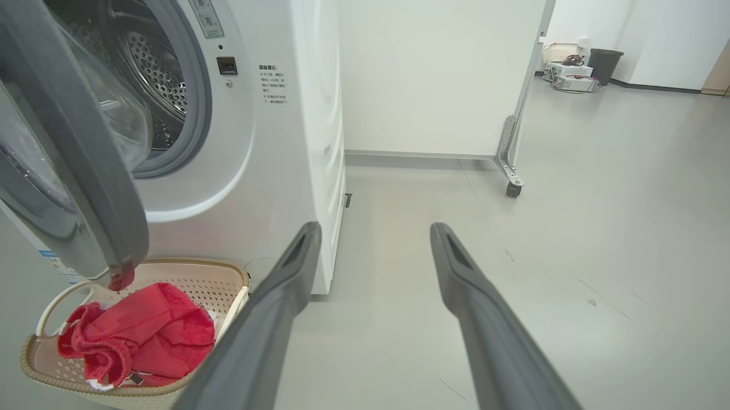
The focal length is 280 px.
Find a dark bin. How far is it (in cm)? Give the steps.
Location: (604, 59)
Edges: (589, 57), (614, 70)
Size in the image = sqrt((614 - 589)^2 + (70 - 57)^2) = 28 px
Physical size: about 22.7 cm
Depth = focal length * physical size / size in the image = 280 * 22.7 / 28 = 227.0 cm
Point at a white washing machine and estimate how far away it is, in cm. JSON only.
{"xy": [274, 143], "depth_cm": 35.5}
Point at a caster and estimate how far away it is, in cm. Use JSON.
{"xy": [513, 188], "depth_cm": 86.8}
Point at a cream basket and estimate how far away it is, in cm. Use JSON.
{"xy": [228, 279], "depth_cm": 47.3}
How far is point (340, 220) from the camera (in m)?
0.73
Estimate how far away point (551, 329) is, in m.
0.51
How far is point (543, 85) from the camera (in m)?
2.23
